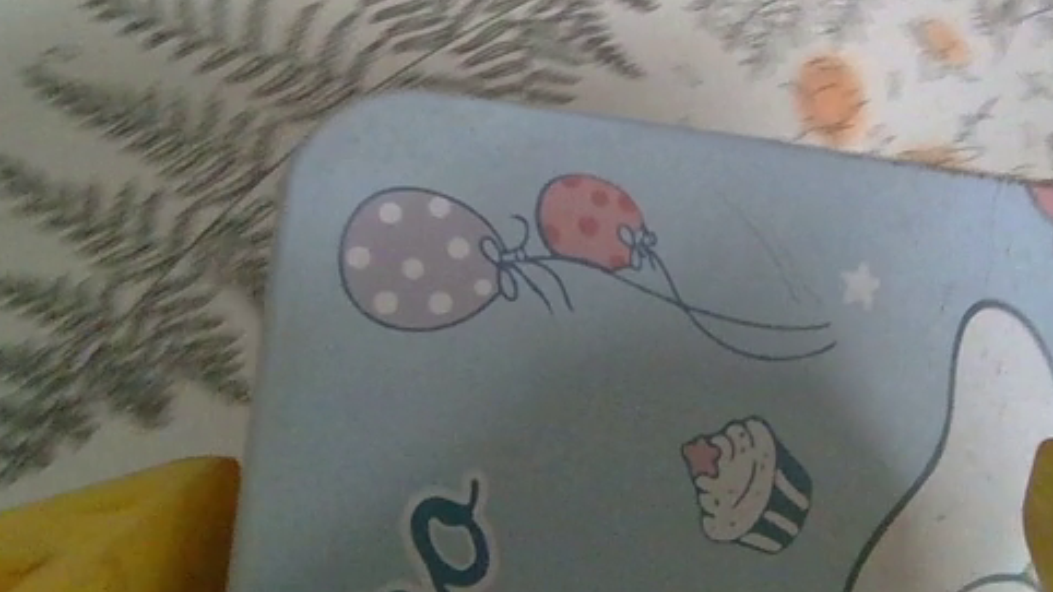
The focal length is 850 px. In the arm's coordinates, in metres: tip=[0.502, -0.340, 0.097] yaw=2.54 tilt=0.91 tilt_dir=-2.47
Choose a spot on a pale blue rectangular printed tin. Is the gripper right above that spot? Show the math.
Pale blue rectangular printed tin: at (636, 352)
Where the gripper would land: (637, 491)
Offset right in the picture ≈ -0.002 m
Offset up in the picture ≈ 0.014 m
Picture right, in the arm's axes = (cos(yaw), sin(yaw)) = (cos(2.54), sin(2.54)) = (-0.824, 0.566)
Picture up, in the arm's axes = (-sin(yaw), cos(yaw)) = (-0.566, -0.824)
Move = offset right × picture right + offset up × picture up = -0.002 × (-0.824, 0.566) + 0.014 × (-0.566, -0.824) = (-0.006, -0.013) m
Target = tip + move = (0.502, -0.340) + (-0.006, -0.013) = (0.496, -0.353) m
Distance to move = √((-0.006)² + (-0.013)²) = 0.014 m
Lined up (within 0.02 m)? 0.014 < 0.02, so yes
